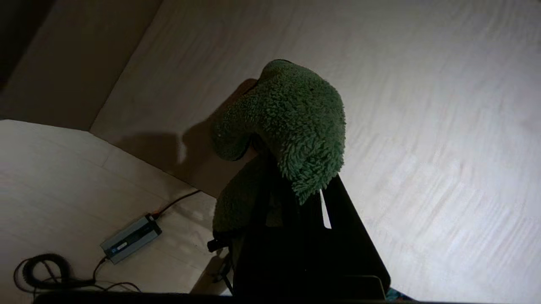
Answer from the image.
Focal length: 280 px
Can you tell how far the tabletop near <423, 127> is from the camera?
About 43.2 centimeters
What depth does the camera see the surface at <519, 144> at?
About 44.8 centimeters
Tell me how far into the scene the surface at <14, 66> sits, measured from the camera.
About 23.9 centimeters
